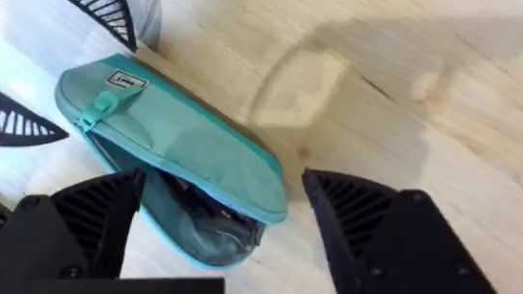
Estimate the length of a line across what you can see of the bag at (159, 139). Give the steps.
Physical size: about 22.3 cm
Opposite edges: (84, 66), (260, 237)
Size in pixels = sqrt((260 - 84)^2 + (237 - 66)^2) = 245 px
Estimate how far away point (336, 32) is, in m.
0.30
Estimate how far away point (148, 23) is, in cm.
34.5
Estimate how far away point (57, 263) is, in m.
0.11
